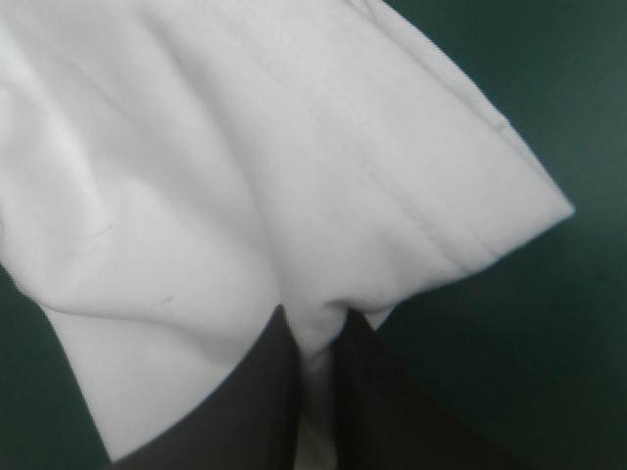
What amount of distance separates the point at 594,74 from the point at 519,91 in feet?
0.055

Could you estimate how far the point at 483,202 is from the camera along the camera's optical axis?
12.0cm

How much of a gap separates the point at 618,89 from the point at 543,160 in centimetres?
2.3

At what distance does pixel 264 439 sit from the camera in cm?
6.6

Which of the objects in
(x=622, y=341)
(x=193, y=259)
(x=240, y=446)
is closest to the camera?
(x=240, y=446)

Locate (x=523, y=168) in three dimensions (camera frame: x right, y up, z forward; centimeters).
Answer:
(5.2, 1.1, 12.0)

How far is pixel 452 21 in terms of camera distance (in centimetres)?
13.6

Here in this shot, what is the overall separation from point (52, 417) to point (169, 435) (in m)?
0.159

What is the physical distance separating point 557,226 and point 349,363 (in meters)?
0.065

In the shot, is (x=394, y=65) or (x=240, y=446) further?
(x=394, y=65)

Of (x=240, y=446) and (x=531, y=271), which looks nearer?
(x=240, y=446)

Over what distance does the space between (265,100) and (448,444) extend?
95 millimetres

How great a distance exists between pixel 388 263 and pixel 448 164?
2.9 centimetres

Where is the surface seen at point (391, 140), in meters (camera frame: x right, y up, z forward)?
(0.020, 0.018, 0.124)

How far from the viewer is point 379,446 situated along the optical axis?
6.5cm

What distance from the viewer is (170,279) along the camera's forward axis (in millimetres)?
140

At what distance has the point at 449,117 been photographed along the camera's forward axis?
4.87 inches

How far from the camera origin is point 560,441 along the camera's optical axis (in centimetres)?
11.6

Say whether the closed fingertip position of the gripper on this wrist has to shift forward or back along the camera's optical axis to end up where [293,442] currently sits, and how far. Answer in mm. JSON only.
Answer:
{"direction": "back", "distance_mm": 23}

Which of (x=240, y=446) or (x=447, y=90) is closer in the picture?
(x=240, y=446)

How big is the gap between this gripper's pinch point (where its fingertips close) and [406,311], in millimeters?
28

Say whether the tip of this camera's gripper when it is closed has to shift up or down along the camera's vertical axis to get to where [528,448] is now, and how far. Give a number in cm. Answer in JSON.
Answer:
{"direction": "down", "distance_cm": 2.5}

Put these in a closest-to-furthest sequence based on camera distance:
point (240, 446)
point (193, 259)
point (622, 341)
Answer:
1. point (240, 446)
2. point (622, 341)
3. point (193, 259)

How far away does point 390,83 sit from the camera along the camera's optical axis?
4.98 inches

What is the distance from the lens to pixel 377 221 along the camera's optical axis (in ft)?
0.402

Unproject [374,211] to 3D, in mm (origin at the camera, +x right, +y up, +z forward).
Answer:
(16, 0, 123)

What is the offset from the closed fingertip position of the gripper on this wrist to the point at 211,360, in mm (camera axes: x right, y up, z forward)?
(-30, -10, 16)
